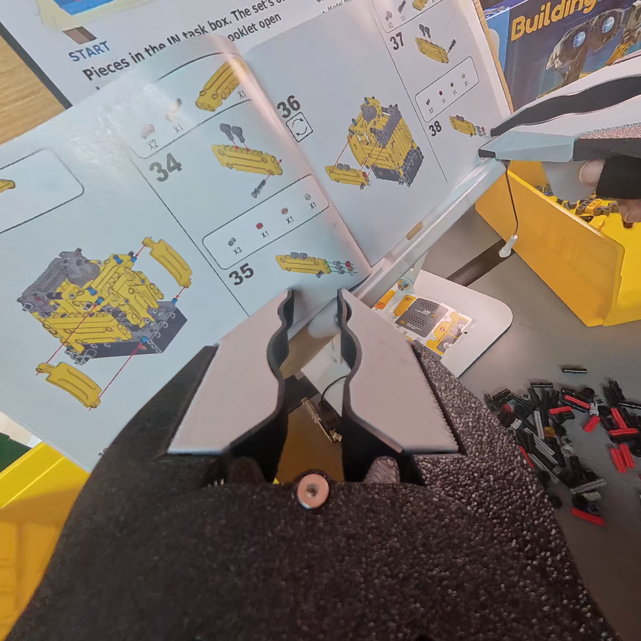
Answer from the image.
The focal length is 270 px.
Can you tell how far the spot at x=608, y=414 is from the camera? around 21.6 cm
The spot at x=259, y=262 or the spot at x=158, y=397, farther from camera? the spot at x=259, y=262
The spot at x=53, y=199 is how far from the camera? around 10.7 cm
Where along the depth axis is the spot at x=435, y=128, counting from the camera? around 18.7 cm
